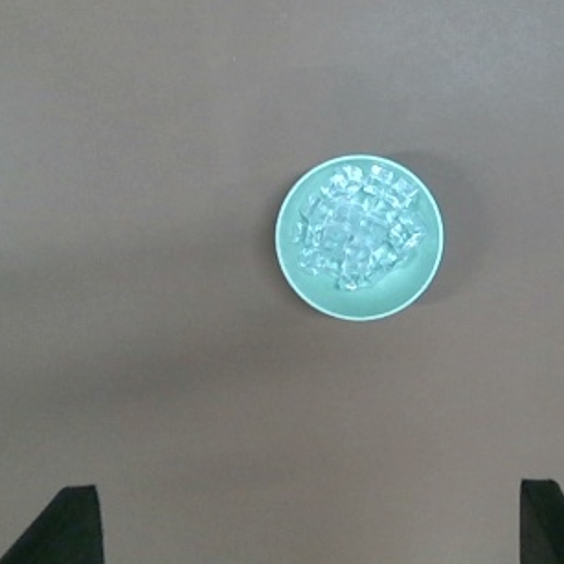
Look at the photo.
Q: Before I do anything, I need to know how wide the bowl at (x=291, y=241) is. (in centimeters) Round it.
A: Just about 14 centimeters.
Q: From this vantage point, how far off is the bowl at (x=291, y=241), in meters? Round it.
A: Depth: 0.59 meters.
